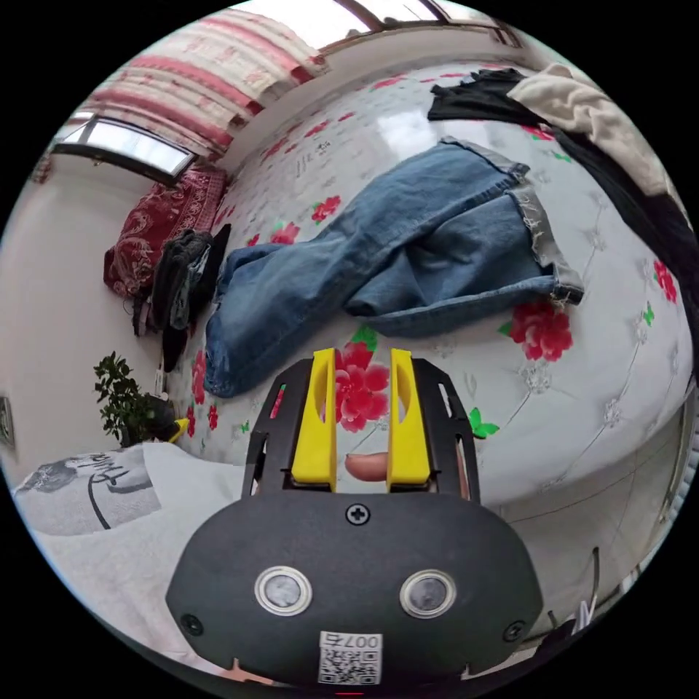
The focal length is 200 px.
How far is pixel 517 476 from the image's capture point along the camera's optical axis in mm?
165

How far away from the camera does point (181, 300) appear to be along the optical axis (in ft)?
2.03

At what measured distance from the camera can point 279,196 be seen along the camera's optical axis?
0.57 m

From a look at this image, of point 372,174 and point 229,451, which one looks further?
point 229,451

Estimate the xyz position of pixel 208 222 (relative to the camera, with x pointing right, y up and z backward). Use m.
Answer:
(-0.986, 0.932, -1.025)

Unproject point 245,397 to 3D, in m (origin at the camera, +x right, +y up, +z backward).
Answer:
(-0.257, -0.097, -0.454)

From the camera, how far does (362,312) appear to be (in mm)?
286

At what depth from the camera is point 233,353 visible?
0.39 meters

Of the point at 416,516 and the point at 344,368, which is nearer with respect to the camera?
the point at 416,516

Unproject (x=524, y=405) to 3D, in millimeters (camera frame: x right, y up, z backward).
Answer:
(193, -53, -176)

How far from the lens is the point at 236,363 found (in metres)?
0.41

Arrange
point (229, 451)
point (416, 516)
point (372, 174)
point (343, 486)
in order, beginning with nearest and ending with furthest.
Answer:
point (416, 516) → point (343, 486) → point (372, 174) → point (229, 451)

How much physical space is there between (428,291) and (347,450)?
25.0 centimetres

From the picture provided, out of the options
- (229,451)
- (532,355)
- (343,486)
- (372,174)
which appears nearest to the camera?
(532,355)

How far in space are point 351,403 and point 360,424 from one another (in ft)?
0.11

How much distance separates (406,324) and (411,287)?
0.156ft

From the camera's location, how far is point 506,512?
0.545 ft

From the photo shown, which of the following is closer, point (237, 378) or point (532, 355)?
point (532, 355)

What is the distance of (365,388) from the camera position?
11.30 inches

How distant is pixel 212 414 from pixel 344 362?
54.1cm

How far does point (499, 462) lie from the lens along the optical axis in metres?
0.18

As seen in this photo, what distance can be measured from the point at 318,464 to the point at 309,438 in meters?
0.01

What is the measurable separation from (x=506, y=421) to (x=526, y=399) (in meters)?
0.04
